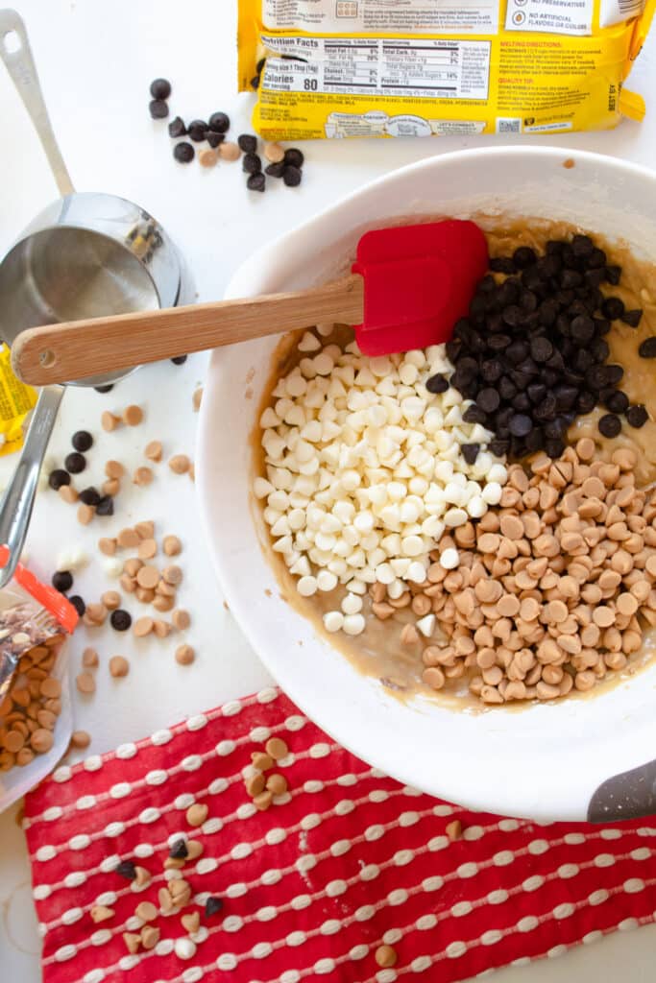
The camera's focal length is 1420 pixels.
Looking at the wooden spatula handle near 177,332 and the nutrition facts label near 380,68, the one that is larger in reality is the wooden spatula handle.
In real life, the red silicone spatula is about 23.8 cm long.
The width across the pile of dark chocolate chips near 541,349 works out to 8.9 cm.
In camera coordinates, the wooden spatula handle near 177,332 has a depth of 66.3 cm.
